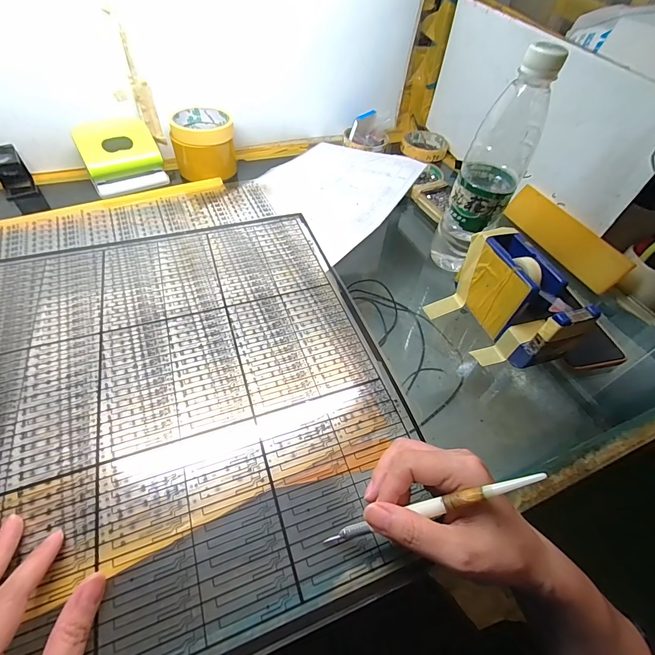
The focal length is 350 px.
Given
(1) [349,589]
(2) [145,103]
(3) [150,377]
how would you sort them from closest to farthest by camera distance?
(1) [349,589]
(3) [150,377]
(2) [145,103]

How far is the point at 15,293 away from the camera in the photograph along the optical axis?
0.375 meters

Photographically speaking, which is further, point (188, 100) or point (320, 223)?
point (188, 100)

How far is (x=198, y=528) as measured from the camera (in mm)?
248

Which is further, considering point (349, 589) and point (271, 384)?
point (271, 384)

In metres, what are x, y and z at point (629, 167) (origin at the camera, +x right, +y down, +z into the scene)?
(0.351, -0.186, 0.405)

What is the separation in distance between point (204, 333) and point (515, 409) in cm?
45.4

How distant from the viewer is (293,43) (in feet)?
1.842

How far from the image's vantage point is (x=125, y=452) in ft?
0.909

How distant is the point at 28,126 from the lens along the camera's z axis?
49.3 centimetres

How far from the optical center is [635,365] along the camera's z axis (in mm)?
460

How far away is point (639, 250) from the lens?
0.462m

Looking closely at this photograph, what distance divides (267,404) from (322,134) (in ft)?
1.854

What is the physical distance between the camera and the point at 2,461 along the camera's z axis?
267mm

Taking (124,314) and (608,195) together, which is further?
(608,195)

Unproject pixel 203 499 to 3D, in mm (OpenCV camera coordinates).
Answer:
(-93, 128, 260)

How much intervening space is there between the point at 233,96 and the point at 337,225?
0.300 meters

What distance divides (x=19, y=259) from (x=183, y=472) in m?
0.347

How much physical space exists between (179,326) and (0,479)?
0.177 meters

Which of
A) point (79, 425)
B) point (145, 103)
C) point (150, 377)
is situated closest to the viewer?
point (79, 425)

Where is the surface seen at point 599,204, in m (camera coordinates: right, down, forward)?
(0.348, -0.158, 0.446)

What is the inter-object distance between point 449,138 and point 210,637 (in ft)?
2.594

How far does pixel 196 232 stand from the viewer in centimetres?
46.4
